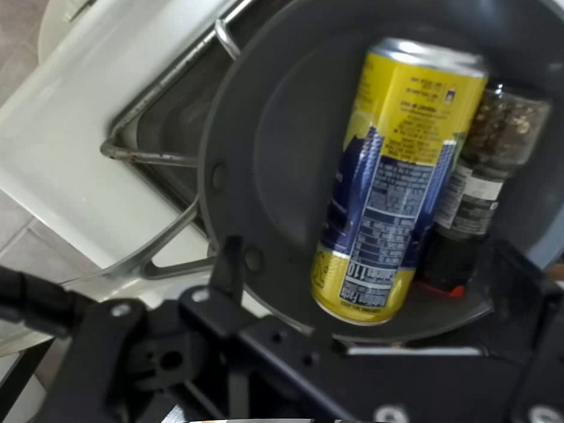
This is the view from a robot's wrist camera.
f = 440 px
<question>Find the distance between the pan near (287,133) and pixel (160,39). [inches] Answer in a sentence.</question>
<answer>The distance is about 3.7 inches.</answer>
<question>How far into the scene is the pan near (287,133), counting from the camera (inches)? Tell me briefly.</question>
<answer>Looks like 10.2 inches.</answer>
<question>Need depth of the pepper grinder near (476,181) from the camera. [inches] Tell me briefly.</question>
<answer>Roughly 9.5 inches.</answer>
<question>Determine whether pixel (557,405) is located at a distance greater than 5.2 inches from the camera. (yes/no)</question>
<answer>No.</answer>
<question>Answer this for the image: pixel (399,127) closer to the camera than pixel (474,238)? (yes/no)</question>
<answer>Yes.</answer>
<question>Let me know the depth of pixel (97,83). [inches] Tell me briefly.</question>
<answer>About 10.7 inches.</answer>
